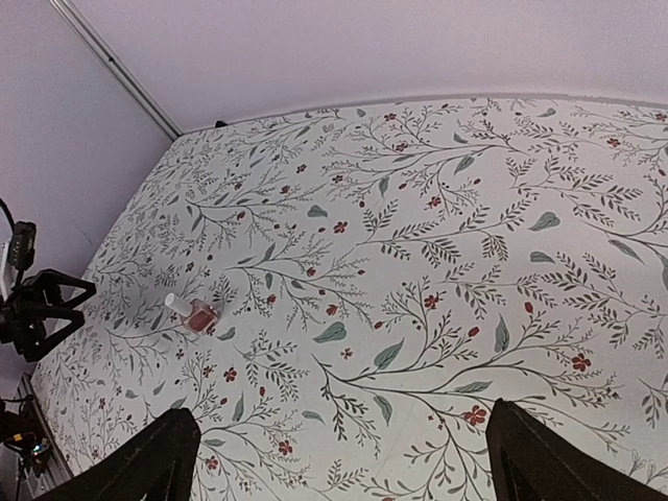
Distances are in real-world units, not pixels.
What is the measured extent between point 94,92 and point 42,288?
56.8 cm

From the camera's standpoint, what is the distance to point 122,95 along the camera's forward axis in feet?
2.40

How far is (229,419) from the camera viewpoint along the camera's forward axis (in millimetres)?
316

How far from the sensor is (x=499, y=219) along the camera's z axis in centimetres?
31.3

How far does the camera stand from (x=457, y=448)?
0.728 ft

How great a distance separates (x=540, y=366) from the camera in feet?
0.75

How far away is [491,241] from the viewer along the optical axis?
0.30 meters

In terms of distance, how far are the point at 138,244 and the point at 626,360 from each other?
2.356ft

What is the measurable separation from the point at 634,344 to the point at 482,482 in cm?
15.4

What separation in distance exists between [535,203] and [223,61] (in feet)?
1.91

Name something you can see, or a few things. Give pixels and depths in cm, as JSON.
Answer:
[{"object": "bottle", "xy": [195, 314], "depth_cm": 38.0}]

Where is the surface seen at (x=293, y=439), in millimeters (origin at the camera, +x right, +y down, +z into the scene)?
(-36, 166, 278)

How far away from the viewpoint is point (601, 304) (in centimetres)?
22.7

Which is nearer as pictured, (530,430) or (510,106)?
(530,430)

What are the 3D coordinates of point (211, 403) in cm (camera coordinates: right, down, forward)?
(-13.1, 16.3, 33.6)

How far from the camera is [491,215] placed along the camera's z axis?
319 millimetres

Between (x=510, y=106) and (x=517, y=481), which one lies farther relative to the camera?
(x=510, y=106)

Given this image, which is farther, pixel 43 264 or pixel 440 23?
pixel 43 264
